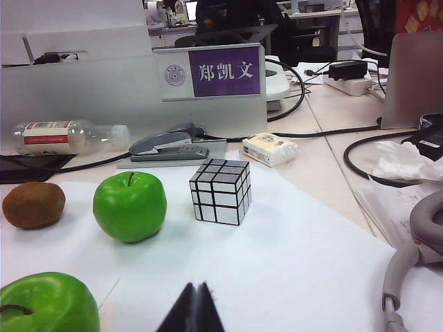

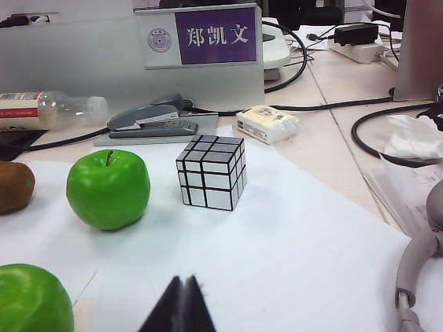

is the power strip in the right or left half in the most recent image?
Right.
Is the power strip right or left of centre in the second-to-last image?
Right.
